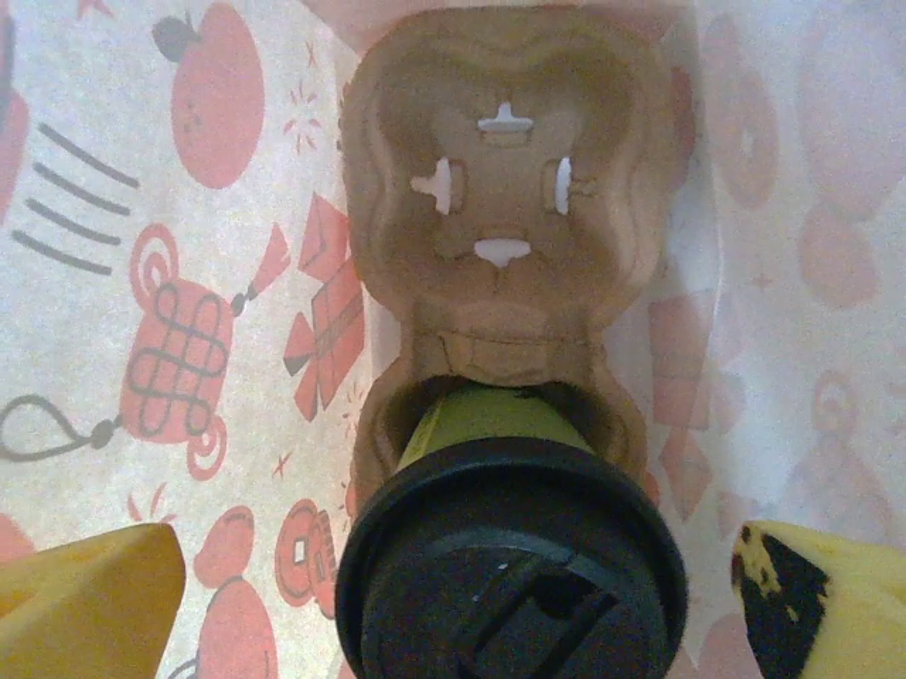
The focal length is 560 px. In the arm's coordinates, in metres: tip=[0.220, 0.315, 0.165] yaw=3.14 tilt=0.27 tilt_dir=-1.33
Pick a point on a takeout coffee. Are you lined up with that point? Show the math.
Takeout coffee: at (510, 566)
Going straight down, the gripper lands at: (465, 459)
Offset right in the image ≈ 0.010 m
Offset up in the image ≈ -0.018 m
Image right, in the arm's axes = (cos(yaw), sin(yaw)) = (cos(3.14), sin(3.14)) = (-1.000, 0.002)
Image up, in the arm's axes = (-sin(yaw), cos(yaw)) = (-0.002, -1.000)
Move = offset right × image right + offset up × image up = 0.010 × (-1.000, 0.002) + (-0.018) × (-0.002, -1.000) = (-0.010, 0.018) m
New position = tip + move = (0.220, 0.315) + (-0.010, 0.018) = (0.210, 0.333) m
Distance to move = √((-0.010)² + 0.018²) = 0.021 m
Lined up (within 0.02 m)? 0.021 ≥ 0.02, so no
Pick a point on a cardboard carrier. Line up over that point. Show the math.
Cardboard carrier: at (503, 212)
Going straight down, the gripper lands at: (465, 459)
Offset right in the image ≈ 0.011 m
Offset up in the image ≈ 0.060 m
Image right, in the arm's axes = (cos(yaw), sin(yaw)) = (cos(3.14), sin(3.14)) = (-1.000, 0.002)
Image up, in the arm's axes = (-sin(yaw), cos(yaw)) = (-0.002, -1.000)
Move = offset right × image right + offset up × image up = 0.011 × (-1.000, 0.002) + 0.060 × (-0.002, -1.000) = (-0.011, -0.060) m
New position = tip + move = (0.220, 0.315) + (-0.011, -0.060) = (0.209, 0.255) m
Distance to move = √((-0.011)² + (-0.060)²) = 0.061 m
Lined up before the move (within 0.02 m)? 0.061 ≥ 0.02, so no
